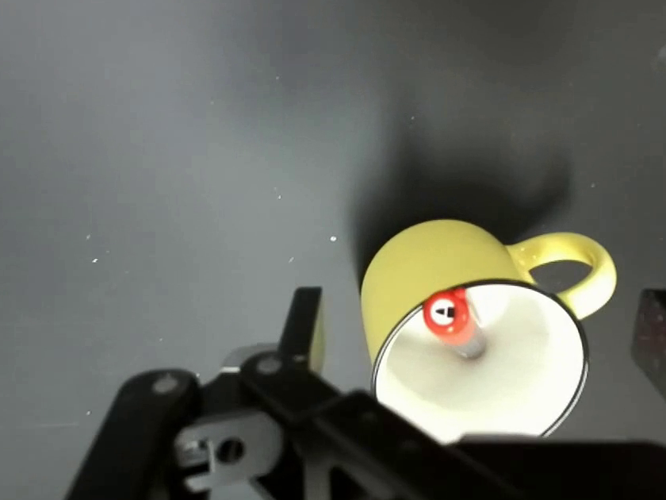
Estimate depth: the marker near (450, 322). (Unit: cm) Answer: 20.8 centimeters
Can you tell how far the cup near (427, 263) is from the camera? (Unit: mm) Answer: 260 millimeters
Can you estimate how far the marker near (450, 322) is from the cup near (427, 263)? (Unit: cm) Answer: 5.5 centimeters
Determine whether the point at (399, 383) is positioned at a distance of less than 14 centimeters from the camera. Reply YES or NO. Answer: NO
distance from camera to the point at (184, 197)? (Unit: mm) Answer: 295 millimeters
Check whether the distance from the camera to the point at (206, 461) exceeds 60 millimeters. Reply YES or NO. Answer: YES
